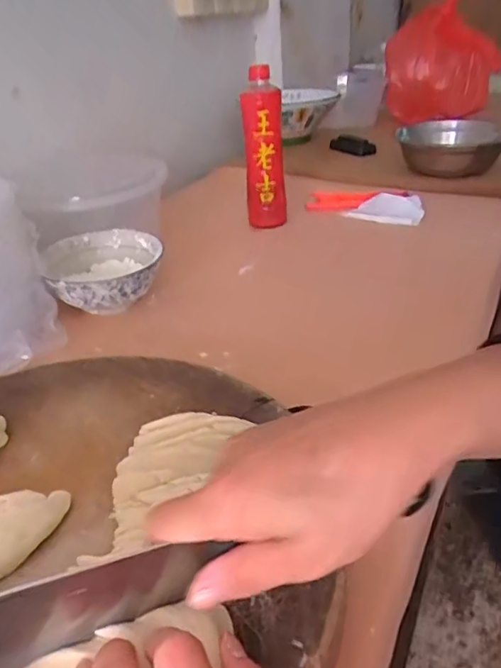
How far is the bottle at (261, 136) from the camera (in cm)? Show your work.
Edges: (256, 63), (265, 229)
True size ~ 25.2 cm
Apparent size = sqrt((265 - 256)**2 + (229 - 63)**2) = 166 px
Focal length ~ 540 px
Distance from the camera = focal length * true size / apparent size = 540 * 25.2 / 166 = 82.0 cm
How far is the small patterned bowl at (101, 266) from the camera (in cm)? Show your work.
Edges: (41, 257), (162, 257)
True size ~ 14.7 cm
Apparent size = 162 - 41 = 121 px
Distance from the camera = focal length * true size / apparent size = 540 * 14.7 / 121 = 65.6 cm
